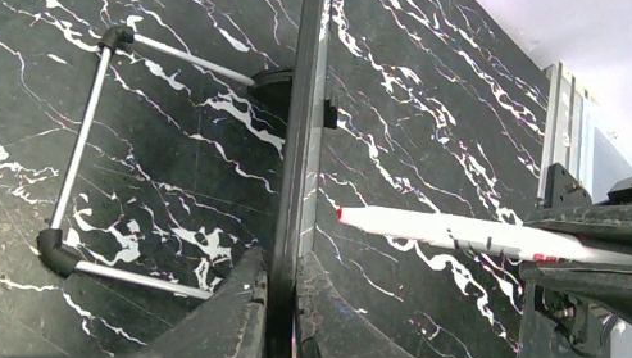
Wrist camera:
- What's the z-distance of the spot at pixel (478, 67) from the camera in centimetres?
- roughly 62.5 cm
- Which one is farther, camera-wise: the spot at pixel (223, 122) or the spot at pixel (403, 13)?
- the spot at pixel (403, 13)
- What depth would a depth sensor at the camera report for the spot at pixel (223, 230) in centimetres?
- roughly 33.7 cm
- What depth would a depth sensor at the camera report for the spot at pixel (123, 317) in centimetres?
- roughly 27.9 cm
